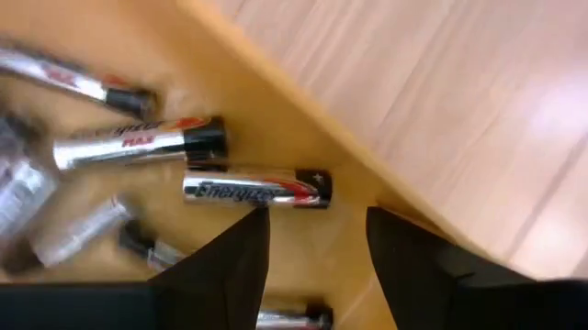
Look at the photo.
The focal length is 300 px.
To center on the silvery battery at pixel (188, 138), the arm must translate left.
